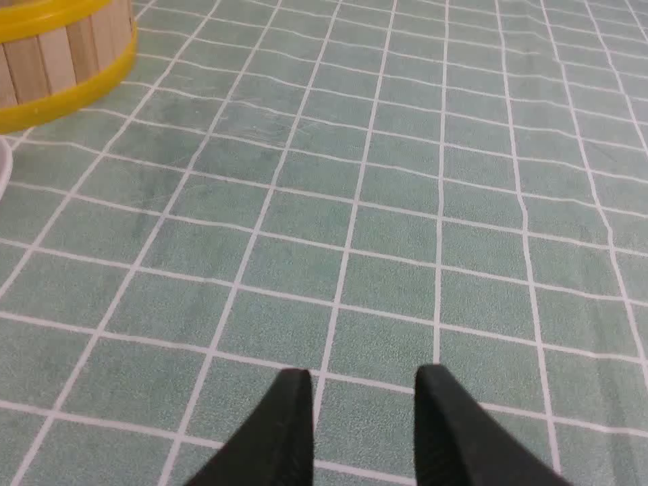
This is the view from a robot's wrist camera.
In this image, the depth of the point at <171, 55> is roughly 0.449 m.
The point at <428, 40> and the point at <87, 275> are 0.359 m apart.
From the viewpoint of this photo, the point at <615, 252> is 0.338 m away.
